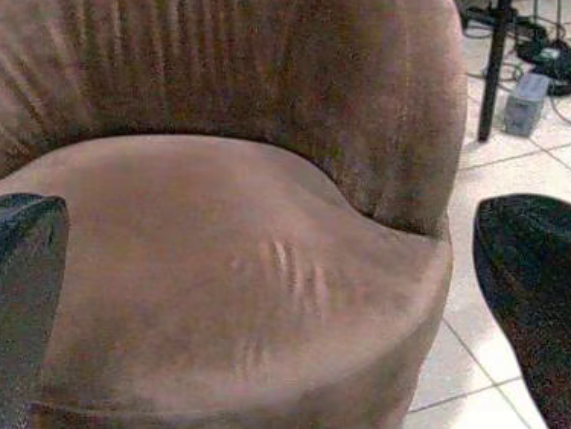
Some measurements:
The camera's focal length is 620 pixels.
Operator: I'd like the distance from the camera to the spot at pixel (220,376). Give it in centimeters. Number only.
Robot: 64.4
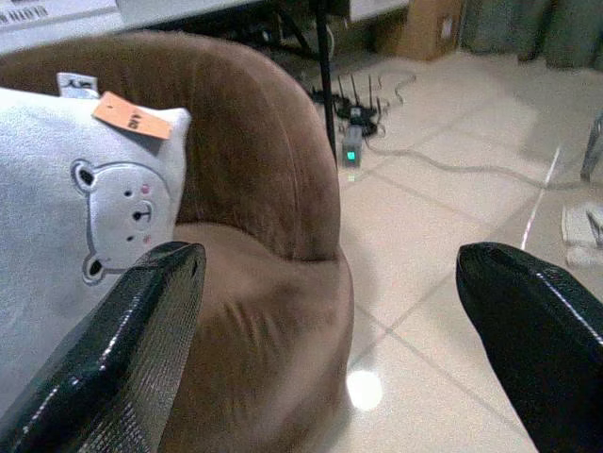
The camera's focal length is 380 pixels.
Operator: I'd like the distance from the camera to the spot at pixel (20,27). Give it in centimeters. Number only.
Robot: 103.9
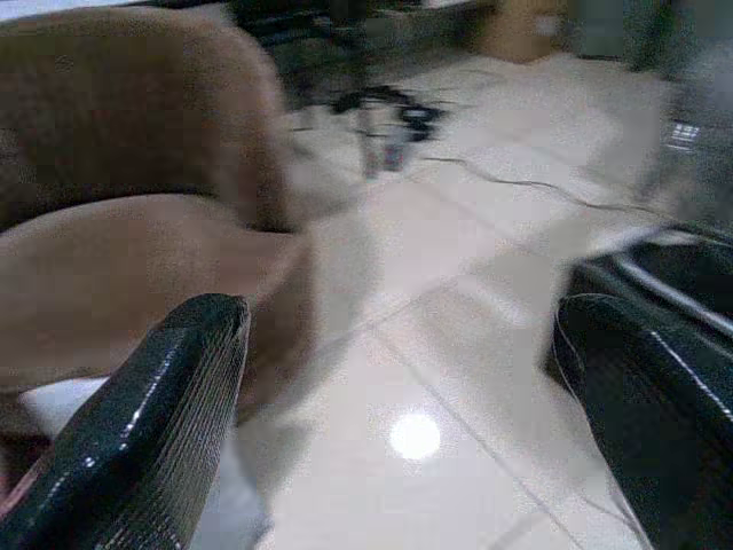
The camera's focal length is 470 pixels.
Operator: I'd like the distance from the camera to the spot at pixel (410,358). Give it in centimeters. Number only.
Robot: 108.7
